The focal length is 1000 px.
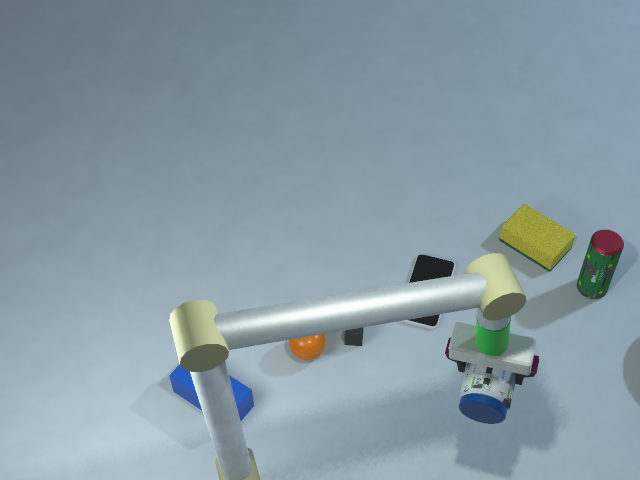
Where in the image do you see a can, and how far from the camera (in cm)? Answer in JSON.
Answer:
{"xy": [600, 264], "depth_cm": 163.9}

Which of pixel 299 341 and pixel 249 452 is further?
pixel 299 341

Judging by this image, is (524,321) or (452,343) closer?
(452,343)

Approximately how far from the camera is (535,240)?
1750mm

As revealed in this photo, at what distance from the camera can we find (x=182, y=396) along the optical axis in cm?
161.6

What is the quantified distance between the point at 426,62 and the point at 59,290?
882 mm

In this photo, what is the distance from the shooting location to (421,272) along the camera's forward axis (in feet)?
5.750

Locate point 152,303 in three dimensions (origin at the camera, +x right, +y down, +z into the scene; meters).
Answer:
(-0.289, 0.110, 1.734)

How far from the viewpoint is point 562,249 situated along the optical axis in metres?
1.739

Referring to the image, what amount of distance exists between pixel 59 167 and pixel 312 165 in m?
0.486

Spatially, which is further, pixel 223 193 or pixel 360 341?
pixel 223 193

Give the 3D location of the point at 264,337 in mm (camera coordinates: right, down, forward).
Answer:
(-62, 108, 1115)

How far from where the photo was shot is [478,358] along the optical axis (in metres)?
1.316

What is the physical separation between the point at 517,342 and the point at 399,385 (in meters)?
0.358

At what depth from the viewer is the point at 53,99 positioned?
2043 millimetres

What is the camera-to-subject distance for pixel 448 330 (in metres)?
1.689

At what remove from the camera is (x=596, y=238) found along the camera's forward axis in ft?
5.356

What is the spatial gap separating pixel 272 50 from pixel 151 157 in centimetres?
37.5
